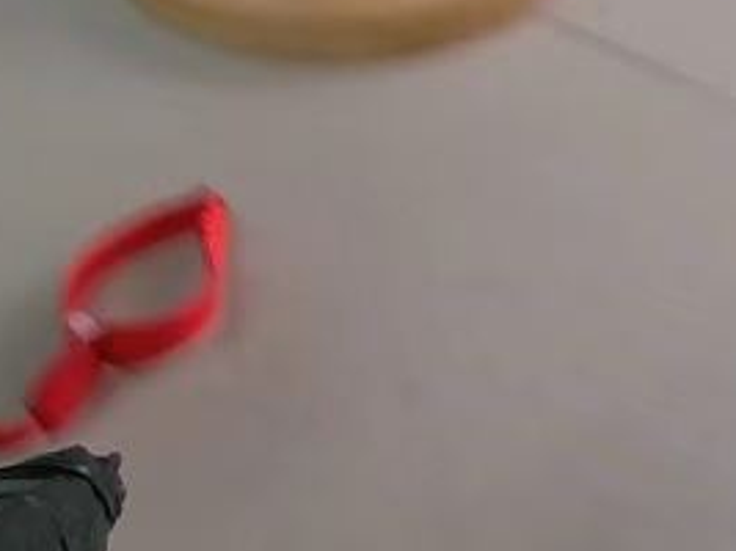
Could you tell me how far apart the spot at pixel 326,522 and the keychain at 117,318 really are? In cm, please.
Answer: Somewhere around 5.8 cm.
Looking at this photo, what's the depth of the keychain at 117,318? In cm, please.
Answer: 19.8 cm or so.
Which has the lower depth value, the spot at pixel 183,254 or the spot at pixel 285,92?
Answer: It's the spot at pixel 183,254.
